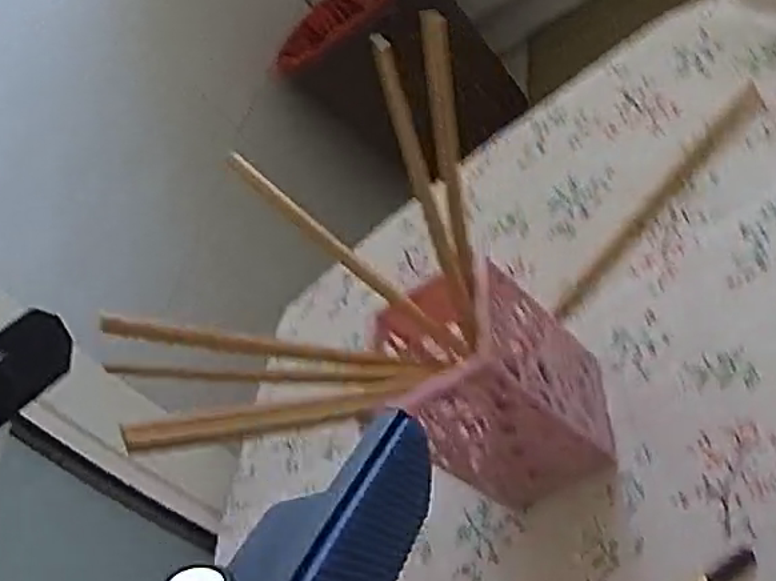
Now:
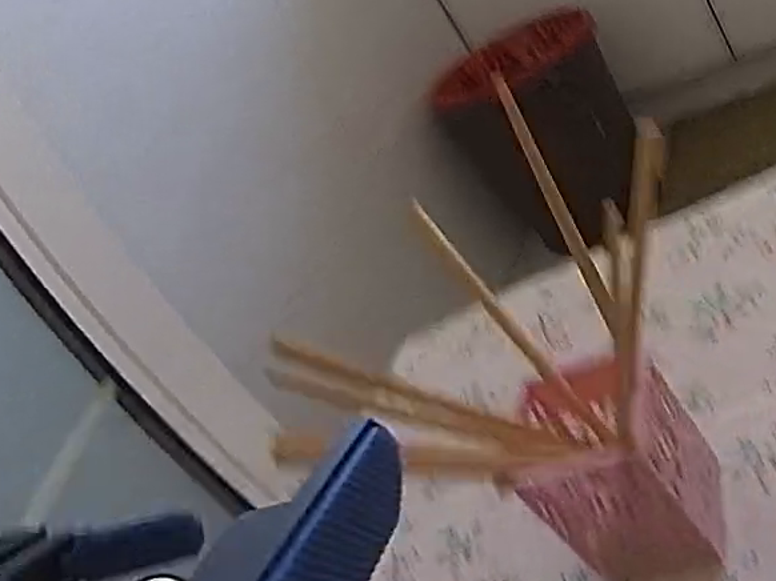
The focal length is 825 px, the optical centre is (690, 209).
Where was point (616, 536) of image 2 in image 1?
[500, 457]
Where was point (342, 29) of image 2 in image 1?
[178, 14]
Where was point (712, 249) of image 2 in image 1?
[558, 142]
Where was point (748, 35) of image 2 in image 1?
out of view
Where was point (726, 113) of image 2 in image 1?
[579, 16]
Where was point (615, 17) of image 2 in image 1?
out of view
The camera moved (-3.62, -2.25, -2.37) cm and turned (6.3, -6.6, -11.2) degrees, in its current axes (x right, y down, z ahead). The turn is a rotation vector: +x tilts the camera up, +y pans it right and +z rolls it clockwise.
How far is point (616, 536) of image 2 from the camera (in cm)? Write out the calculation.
In image 1: (500, 457)
Lens distortion: too large to triangulate
Estimated depth ~ 38.6 cm
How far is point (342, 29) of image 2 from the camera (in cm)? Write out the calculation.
In image 1: (178, 14)
Lens distortion: too large to triangulate
Estimated depth ~ 102.4 cm
